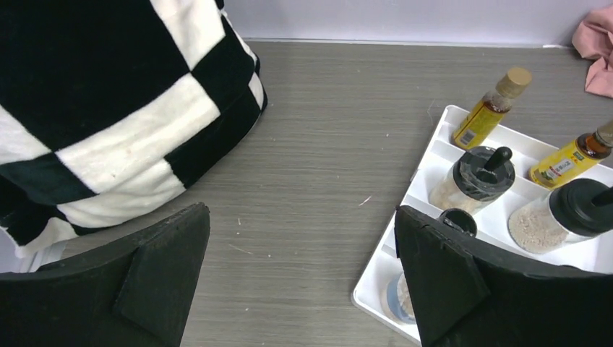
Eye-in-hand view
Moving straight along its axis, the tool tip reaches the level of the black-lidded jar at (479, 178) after 5.5 inches.
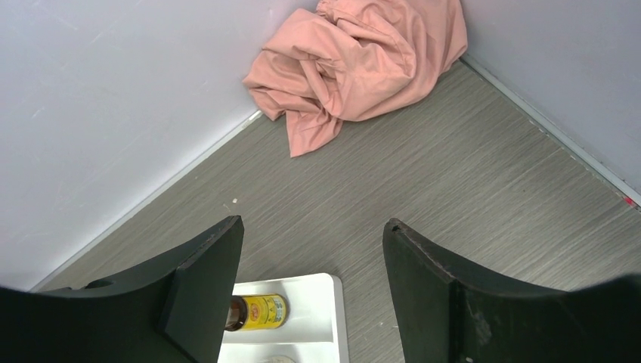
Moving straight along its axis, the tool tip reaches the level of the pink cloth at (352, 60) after 11.8 inches.
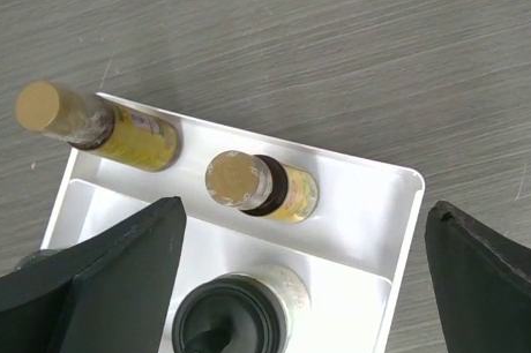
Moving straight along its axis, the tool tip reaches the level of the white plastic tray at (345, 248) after 4.2 inches.
